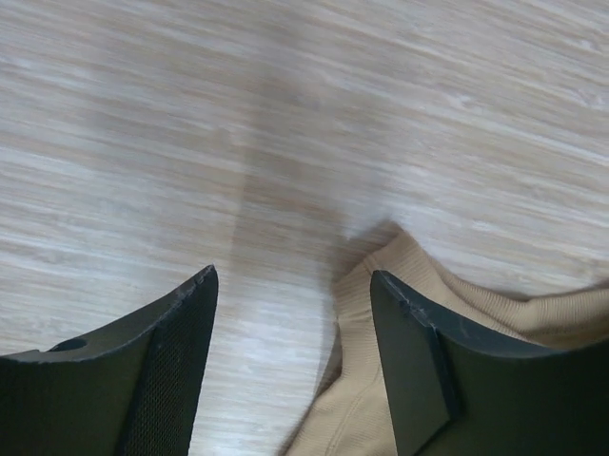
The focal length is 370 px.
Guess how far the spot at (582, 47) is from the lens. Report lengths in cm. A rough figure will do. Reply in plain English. The distance from the camera to the spot at (582, 47) is 16cm.
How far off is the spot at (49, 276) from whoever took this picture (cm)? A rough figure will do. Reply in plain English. The distance between the lens and the spot at (49, 276) is 16cm.
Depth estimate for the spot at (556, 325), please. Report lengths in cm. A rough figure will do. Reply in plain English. In this image, the depth of the spot at (556, 325) is roughly 20cm.
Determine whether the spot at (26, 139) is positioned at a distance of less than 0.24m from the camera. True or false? true
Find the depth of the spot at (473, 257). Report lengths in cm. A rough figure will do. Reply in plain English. The distance between the lens and the spot at (473, 257) is 18cm.
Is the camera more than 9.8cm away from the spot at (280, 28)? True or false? true
